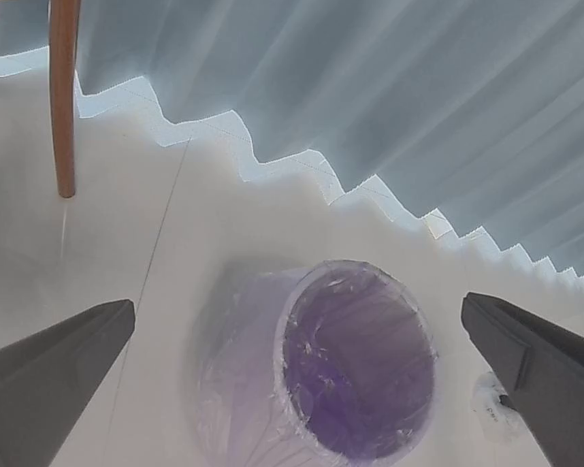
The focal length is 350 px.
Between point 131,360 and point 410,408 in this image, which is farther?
point 131,360

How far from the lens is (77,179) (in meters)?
0.528

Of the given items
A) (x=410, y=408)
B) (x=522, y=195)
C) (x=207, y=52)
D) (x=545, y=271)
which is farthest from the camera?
(x=545, y=271)

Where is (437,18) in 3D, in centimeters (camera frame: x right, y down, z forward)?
(25.0, -34.7, 48.9)

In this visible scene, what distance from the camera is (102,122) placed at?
1.918 feet

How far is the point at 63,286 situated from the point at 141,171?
0.785ft

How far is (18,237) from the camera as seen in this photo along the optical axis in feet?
1.476

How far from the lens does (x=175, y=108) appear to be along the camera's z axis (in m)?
0.589

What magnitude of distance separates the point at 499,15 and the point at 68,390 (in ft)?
2.101

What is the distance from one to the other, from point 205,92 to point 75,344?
23.05 inches

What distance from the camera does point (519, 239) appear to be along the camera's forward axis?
100.4cm

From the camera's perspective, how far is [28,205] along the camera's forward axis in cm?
47.1

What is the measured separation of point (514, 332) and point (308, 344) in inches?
17.87

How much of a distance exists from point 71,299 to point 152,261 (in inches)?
5.37

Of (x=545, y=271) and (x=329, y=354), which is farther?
(x=545, y=271)

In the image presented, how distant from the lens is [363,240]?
81.1 cm

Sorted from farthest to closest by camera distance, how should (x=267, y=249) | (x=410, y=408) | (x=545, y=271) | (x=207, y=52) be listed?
(x=545, y=271) → (x=267, y=249) → (x=207, y=52) → (x=410, y=408)

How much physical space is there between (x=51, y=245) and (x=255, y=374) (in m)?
0.353

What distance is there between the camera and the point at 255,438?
0.361 meters

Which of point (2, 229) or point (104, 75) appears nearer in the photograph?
point (2, 229)

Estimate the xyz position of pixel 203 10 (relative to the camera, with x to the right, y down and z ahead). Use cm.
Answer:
(-13.2, -31.6, 43.4)

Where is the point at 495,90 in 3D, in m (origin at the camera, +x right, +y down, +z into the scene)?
(0.411, -0.264, 0.604)

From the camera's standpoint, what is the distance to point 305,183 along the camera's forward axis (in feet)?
2.607
